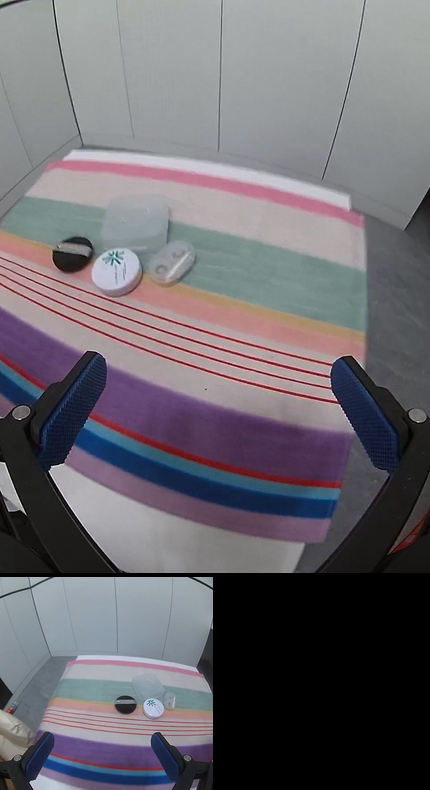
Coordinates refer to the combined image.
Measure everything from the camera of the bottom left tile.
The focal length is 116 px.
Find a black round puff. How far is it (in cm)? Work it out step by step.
Position in the image: (126, 706)
Endpoints: (114, 704), (136, 704)
Size in the image = 136 - 114 = 22 px
Actual size ≈ 5.7 cm
Depth = focal length * actual size / size in the image = 116 * 5.7 / 22 = 30.1 cm
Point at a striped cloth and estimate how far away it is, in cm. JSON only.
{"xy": [122, 746], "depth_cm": 23.5}
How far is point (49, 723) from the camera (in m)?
0.28
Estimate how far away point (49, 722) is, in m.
0.28
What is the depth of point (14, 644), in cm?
78.7
